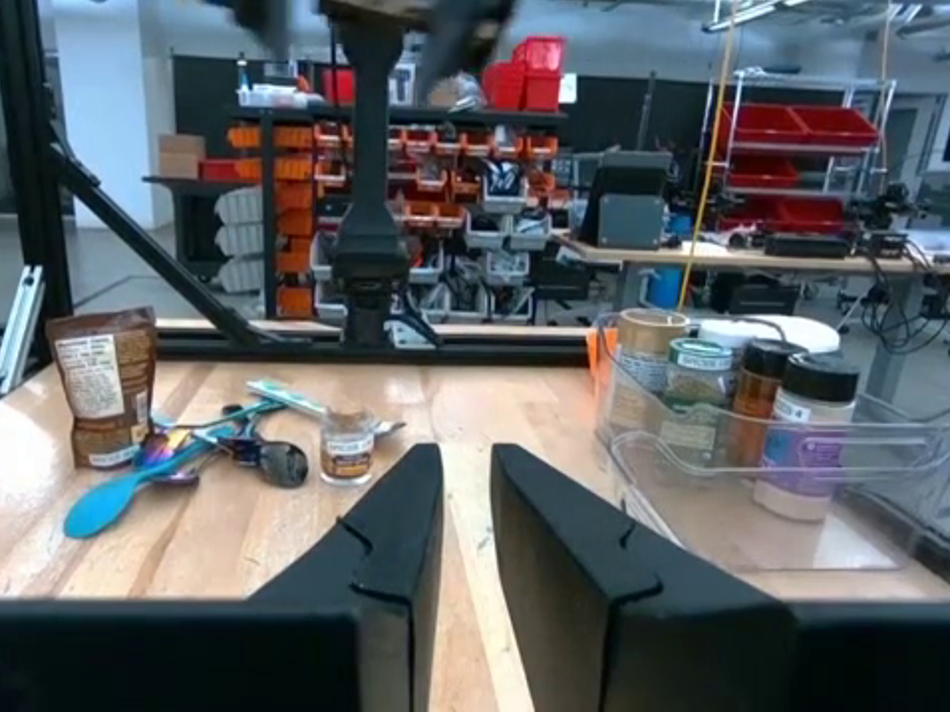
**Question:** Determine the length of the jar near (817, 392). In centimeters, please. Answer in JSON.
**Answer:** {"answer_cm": 11.6}

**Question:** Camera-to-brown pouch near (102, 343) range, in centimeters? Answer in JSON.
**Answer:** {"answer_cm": 46.7}

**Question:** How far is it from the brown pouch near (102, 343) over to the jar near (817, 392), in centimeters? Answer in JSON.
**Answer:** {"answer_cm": 49.6}

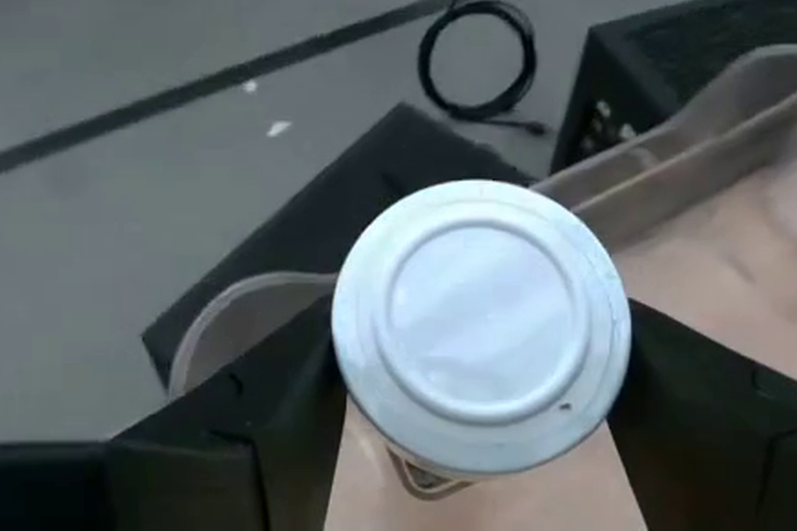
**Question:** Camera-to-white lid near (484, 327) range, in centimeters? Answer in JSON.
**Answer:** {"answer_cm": 9.0}

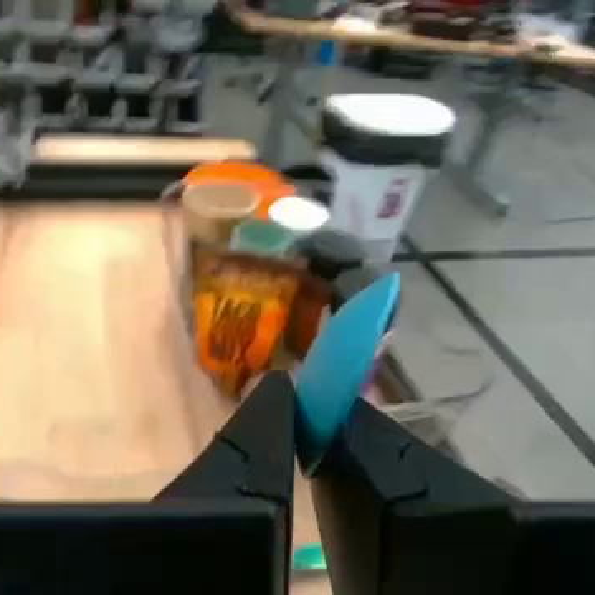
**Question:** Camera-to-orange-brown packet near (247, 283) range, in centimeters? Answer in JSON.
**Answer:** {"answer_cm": 34.2}

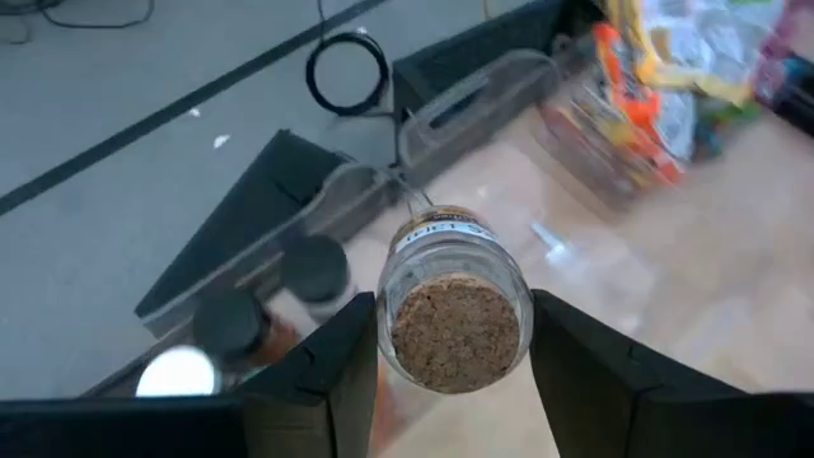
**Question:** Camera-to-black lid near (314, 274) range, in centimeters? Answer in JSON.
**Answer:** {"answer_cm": 26.8}

